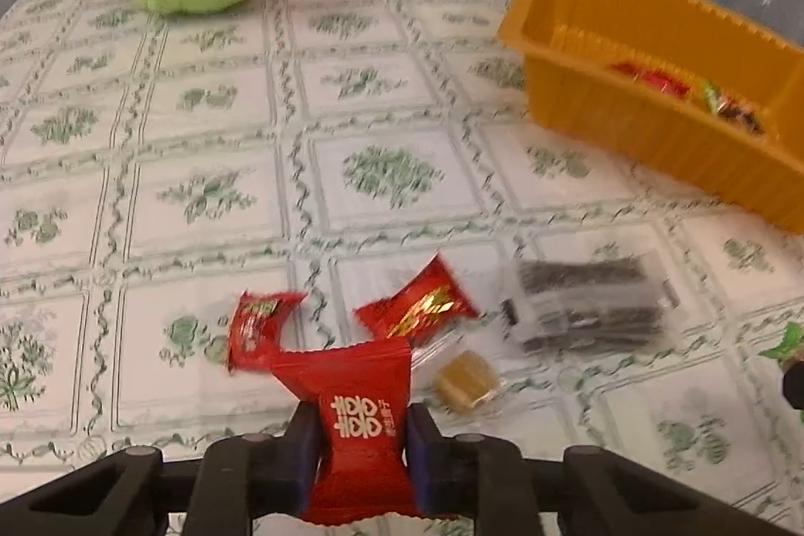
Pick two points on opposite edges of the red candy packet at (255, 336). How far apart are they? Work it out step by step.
Physical size ≈ 3.3 cm
Opposite edges: (241, 369), (274, 294)
Size in pixels = sqrt((274 - 241)^2 + (369 - 294)^2) = 82 px
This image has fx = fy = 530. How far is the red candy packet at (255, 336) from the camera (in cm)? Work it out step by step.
Depth = focal length * physical size / size in pixels = 530 * 3.3 / 82 = 21.3 cm
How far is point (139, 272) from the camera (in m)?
0.238
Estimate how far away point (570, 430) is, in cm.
19.9
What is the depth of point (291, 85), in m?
0.323
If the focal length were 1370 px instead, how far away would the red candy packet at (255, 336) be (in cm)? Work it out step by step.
Depth = focal length * physical size / size in pixels = 1370 * 3.3 / 82 = 55.1 cm
